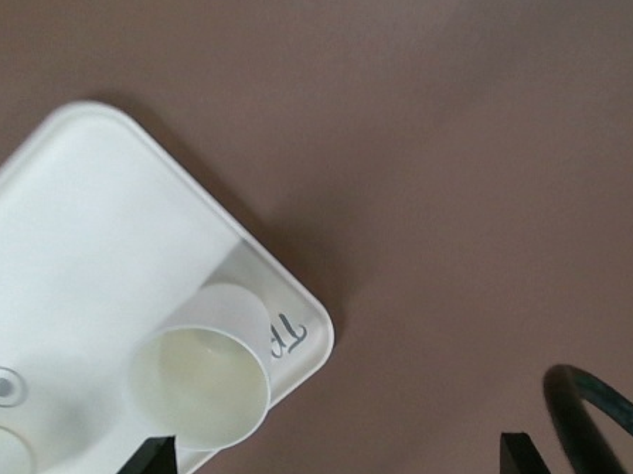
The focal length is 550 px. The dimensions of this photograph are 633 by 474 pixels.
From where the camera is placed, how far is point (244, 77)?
0.323m

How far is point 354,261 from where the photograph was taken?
13.89 inches

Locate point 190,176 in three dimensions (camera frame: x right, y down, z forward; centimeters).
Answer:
(-7.5, -3.7, 34.1)

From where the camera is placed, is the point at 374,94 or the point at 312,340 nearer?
the point at 374,94

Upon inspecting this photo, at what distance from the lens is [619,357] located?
363mm

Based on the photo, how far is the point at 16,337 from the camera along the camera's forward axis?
378 millimetres

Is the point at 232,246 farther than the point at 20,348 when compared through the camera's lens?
No

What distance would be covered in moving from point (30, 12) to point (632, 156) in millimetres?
361

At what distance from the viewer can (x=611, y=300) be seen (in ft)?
1.152

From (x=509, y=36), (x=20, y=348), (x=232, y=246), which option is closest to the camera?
(x=509, y=36)

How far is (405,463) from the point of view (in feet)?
1.303

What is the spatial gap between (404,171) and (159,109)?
0.489 ft

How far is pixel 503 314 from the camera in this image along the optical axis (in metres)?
0.358

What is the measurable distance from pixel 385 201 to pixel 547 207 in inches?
4.06

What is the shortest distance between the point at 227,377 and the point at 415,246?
0.143 metres

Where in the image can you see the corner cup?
(206,375)

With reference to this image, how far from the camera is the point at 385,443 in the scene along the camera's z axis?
1.289ft

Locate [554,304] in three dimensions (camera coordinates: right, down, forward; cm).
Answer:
(16.0, 4.6, 35.4)
